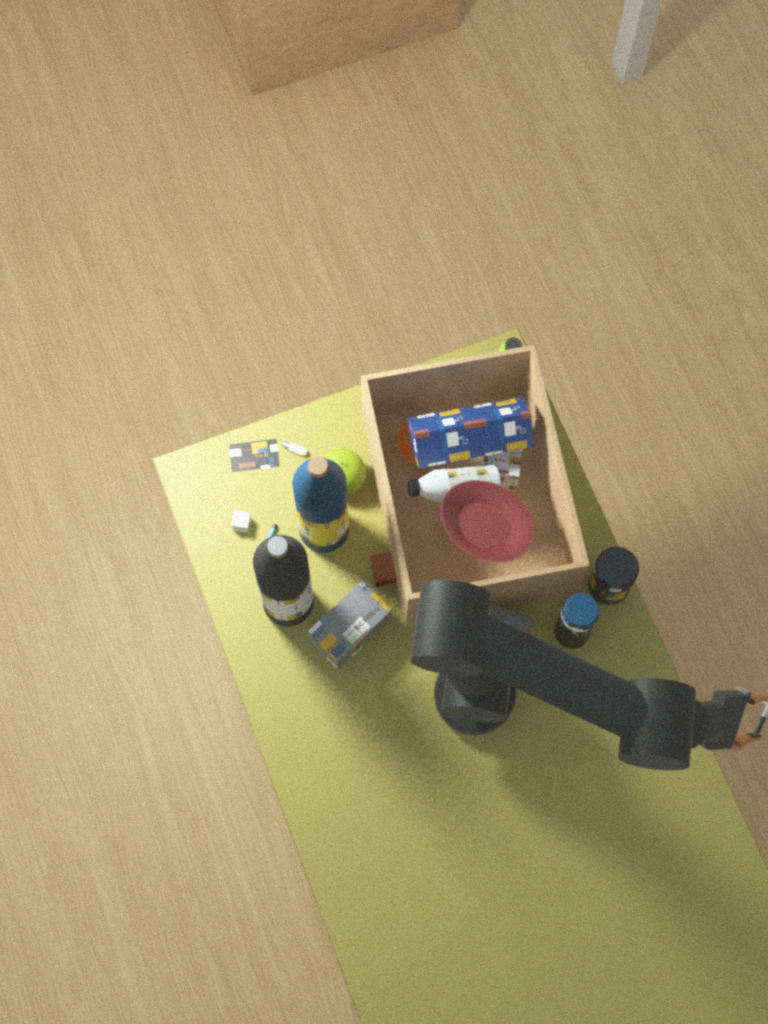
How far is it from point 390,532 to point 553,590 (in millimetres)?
292

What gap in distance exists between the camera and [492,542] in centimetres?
262.0

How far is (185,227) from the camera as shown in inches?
154.16

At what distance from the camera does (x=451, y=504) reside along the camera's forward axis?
2.63m

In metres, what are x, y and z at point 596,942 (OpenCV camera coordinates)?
(0.340, 0.689, 2.550)

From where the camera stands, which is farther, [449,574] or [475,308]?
[475,308]

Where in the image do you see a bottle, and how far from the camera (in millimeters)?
(283,579), 2490 millimeters

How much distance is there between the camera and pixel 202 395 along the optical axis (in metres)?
3.77

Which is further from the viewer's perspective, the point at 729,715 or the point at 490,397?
the point at 490,397

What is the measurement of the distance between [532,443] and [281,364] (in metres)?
1.23

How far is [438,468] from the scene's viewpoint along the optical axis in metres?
2.81

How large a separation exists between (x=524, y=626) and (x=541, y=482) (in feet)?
0.96

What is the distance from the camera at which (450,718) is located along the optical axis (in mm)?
2634

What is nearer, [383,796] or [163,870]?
[383,796]

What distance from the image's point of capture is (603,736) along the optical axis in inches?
104.74

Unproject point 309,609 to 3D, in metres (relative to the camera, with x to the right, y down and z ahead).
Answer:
(-0.126, 0.165, 2.702)

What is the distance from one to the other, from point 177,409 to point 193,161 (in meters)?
0.67

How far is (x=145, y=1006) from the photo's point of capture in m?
3.31
